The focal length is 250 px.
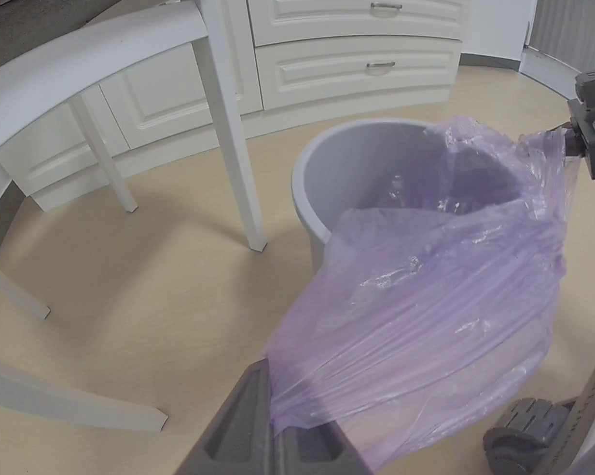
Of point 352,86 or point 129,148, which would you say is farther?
point 352,86

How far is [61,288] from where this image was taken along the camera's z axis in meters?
0.407

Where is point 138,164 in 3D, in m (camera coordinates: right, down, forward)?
(-0.471, -0.223, 0.641)

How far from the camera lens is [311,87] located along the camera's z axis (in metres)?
0.678

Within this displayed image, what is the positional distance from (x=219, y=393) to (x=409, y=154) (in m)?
0.404

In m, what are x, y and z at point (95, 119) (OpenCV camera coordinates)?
(-0.518, -0.313, 0.487)

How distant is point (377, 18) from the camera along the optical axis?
22.44 inches

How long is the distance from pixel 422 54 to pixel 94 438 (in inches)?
50.80

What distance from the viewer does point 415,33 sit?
638 millimetres

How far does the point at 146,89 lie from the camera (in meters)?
0.501

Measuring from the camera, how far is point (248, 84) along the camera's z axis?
1.978ft

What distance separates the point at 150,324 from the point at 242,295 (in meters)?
0.170

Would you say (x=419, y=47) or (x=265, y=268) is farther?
(x=419, y=47)

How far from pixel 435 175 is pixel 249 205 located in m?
0.254

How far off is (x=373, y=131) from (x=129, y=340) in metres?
0.484

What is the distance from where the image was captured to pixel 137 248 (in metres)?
0.475

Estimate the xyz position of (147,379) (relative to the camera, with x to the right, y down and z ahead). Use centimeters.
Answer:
(-22.5, 22.0, 30.8)

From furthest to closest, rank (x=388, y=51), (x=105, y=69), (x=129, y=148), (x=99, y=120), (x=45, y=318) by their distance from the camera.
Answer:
1. (x=388, y=51)
2. (x=129, y=148)
3. (x=99, y=120)
4. (x=45, y=318)
5. (x=105, y=69)

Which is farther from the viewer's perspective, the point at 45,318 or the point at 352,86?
the point at 352,86

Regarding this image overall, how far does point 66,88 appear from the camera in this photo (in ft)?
0.314

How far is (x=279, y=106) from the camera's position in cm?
68.8

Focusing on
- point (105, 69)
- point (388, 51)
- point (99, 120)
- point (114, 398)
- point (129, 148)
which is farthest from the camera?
point (388, 51)

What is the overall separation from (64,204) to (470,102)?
1.637 metres
